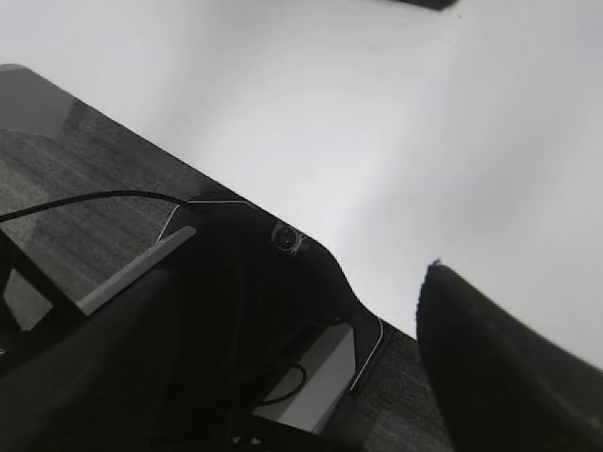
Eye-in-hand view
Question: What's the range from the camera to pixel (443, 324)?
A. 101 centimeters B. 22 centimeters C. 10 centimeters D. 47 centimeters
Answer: C

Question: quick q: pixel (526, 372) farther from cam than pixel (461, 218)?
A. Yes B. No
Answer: B

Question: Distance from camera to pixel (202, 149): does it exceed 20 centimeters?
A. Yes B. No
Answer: A

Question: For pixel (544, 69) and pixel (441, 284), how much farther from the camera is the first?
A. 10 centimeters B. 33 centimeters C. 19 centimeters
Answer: C

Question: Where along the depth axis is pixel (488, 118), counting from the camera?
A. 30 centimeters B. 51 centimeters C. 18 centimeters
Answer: A

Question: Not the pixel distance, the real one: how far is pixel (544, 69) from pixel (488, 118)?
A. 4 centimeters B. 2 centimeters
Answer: A

